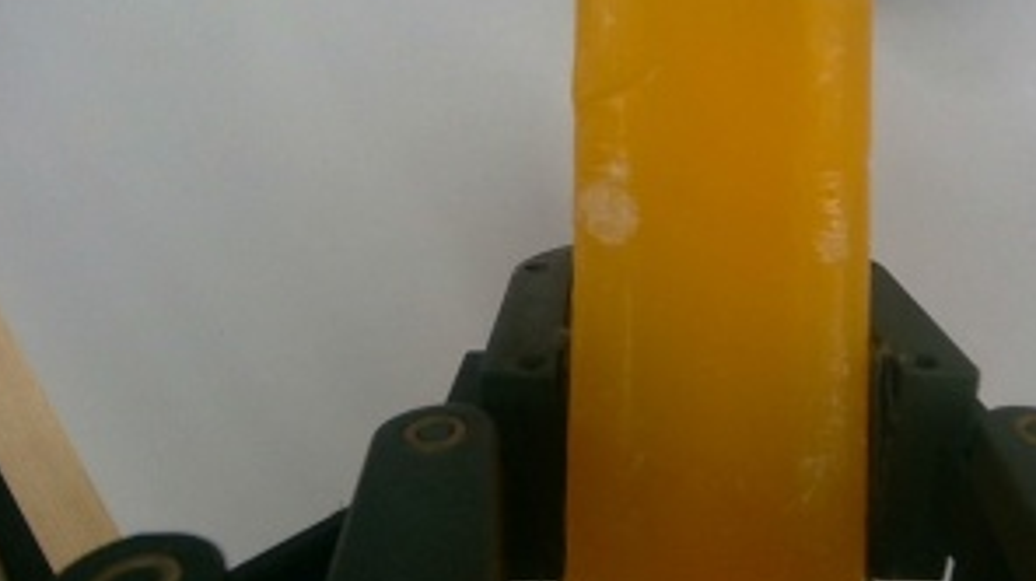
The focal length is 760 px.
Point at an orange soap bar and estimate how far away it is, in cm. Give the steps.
Position in the image: (726, 8)
Opposite edges: (577, 293), (867, 296)
Apparent size = sqrt((867 - 577)**2 + (296 - 293)**2) = 290 px
True size ~ 2.9 cm
Distance from the camera = focal length * true size / apparent size = 760 * 2.9 / 290 = 7.6 cm
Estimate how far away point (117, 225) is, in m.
0.20
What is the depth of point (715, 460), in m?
0.07
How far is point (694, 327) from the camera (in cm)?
7.3
